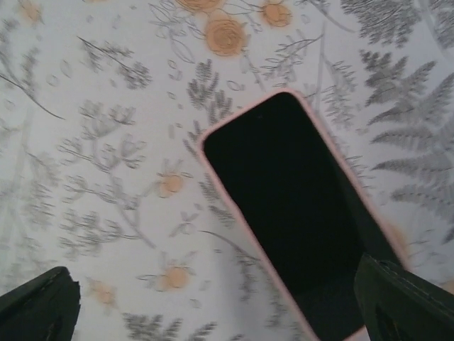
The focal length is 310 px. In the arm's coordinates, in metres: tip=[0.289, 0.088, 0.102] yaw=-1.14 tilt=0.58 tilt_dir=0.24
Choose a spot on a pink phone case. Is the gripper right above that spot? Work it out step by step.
Pink phone case: pixel (354, 181)
Spot straight below the gripper: (205, 247)
Gap right in the picture ≈ 0.096 m
Gap up in the picture ≈ 0.042 m
Picture right, in the arm's axes = (cos(yaw), sin(yaw)) = (cos(-1.14), sin(-1.14)) = (0.418, -0.909)
Picture up, in the arm's axes = (-sin(yaw), cos(yaw)) = (0.909, 0.418)
Move = gap right × picture right + gap up × picture up = 0.096 × (0.418, -0.909) + 0.042 × (0.909, 0.418) = (0.078, -0.070) m
New position = tip + move = (0.289, 0.088) + (0.078, -0.070) = (0.367, 0.018) m
Length of the move = √(0.078² + (-0.070)²) = 0.105 m
Lined up (within 0.02 m)? 0.105 ≥ 0.02, so no
